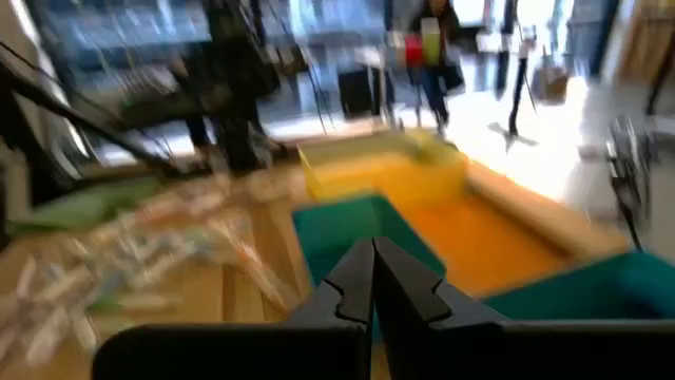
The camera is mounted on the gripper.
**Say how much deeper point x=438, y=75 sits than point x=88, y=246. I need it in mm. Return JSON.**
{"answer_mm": 2820}

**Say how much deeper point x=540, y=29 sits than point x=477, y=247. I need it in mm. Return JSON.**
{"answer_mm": 3693}

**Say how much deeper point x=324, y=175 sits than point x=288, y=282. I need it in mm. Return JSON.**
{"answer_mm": 254}

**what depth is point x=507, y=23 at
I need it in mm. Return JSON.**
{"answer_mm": 3861}

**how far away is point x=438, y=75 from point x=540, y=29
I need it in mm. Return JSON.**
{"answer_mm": 1921}

